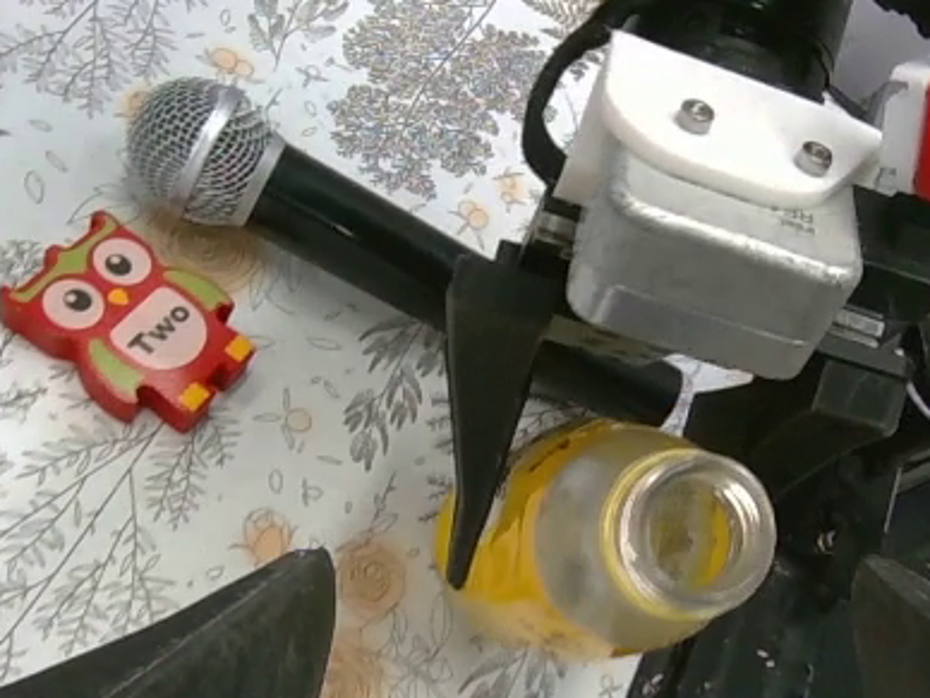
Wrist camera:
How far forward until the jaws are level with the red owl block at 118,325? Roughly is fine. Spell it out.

Fifteen centimetres

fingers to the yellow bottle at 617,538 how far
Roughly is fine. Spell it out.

Two centimetres

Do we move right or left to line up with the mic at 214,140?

Left

